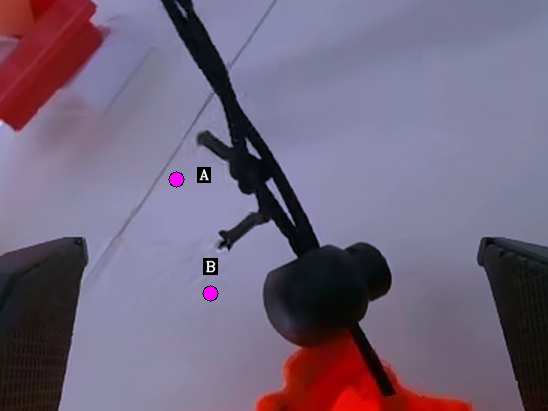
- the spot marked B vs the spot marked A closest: The spot marked B.
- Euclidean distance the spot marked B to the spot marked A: 0.090 meters.
